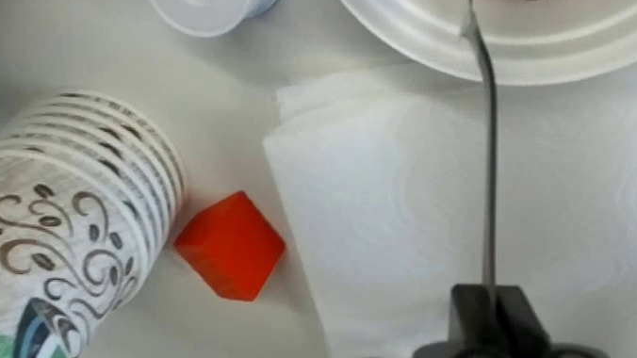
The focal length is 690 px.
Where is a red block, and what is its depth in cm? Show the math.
Pixel: (229, 246)
Edge pixels: (200, 211), (266, 282)
Size in pixels = √((266 − 200)² + (282 − 211)²) = 97 px
Real size ≈ 4.9 cm
Depth = focal length × real size / size in pixels = 690 × 4.9 / 97 = 34.9 cm
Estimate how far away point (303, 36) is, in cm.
29.4
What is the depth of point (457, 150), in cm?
30.4
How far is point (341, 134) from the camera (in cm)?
30.0
